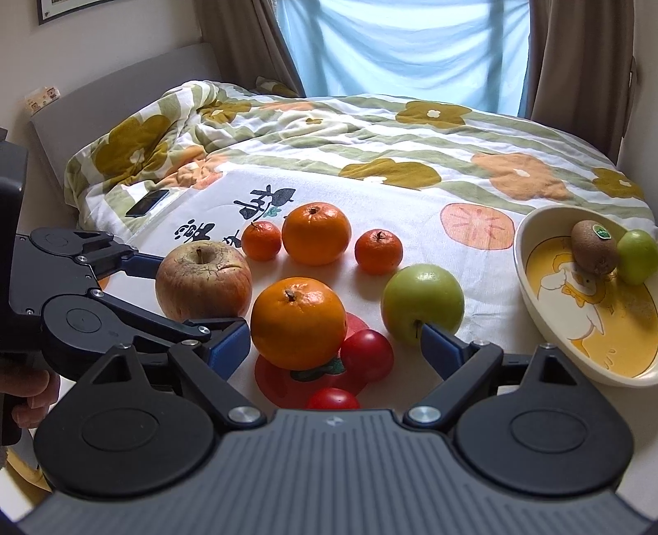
- Camera distance of the flower-print quilt at pixel (411, 136)? Answer in a sentence.
- Relative to the camera, the flower-print quilt at pixel (411, 136) sits at a depth of 908 mm.
- Camera distance of the duck-pattern bowl at pixel (531, 296)? Answer in a sentence.
- Relative to the camera, the duck-pattern bowl at pixel (531, 296) sits at a depth of 172 mm.
- Camera distance of the white printed cloth at pixel (411, 218)? Answer in a sentence.
- Relative to the camera, the white printed cloth at pixel (411, 218) sits at a depth of 303 mm.
- Camera distance of the spot at (251, 21)? Answer in a sentence.
- Relative to the camera, the spot at (251, 21) sits at a depth of 1273 mm.
- Camera distance of the spot at (329, 386)? Answer in a sentence.
- Relative to the camera, the spot at (329, 386) sits at a depth of 182 mm.
- Camera distance of the large orange at pixel (298, 323)? Answer in a sentence.
- Relative to the camera, the large orange at pixel (298, 323) sits at a depth of 171 mm.
- What is the Euclidean distance between the spot at (406, 264) and the duck-pattern bowl at pixel (531, 296)? Answer in a sentence.
- The duck-pattern bowl at pixel (531, 296) lies at a distance from the spot at (406, 264) of about 110 mm.
